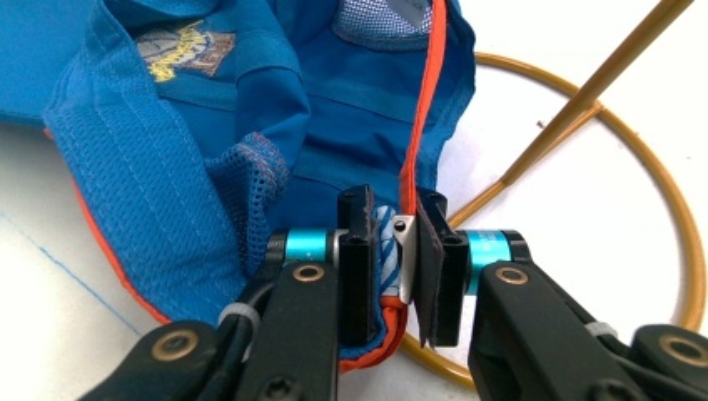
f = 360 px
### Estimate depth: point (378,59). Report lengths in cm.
16.7

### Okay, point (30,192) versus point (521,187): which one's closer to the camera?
point (30,192)

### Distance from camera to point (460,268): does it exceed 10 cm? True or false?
False.

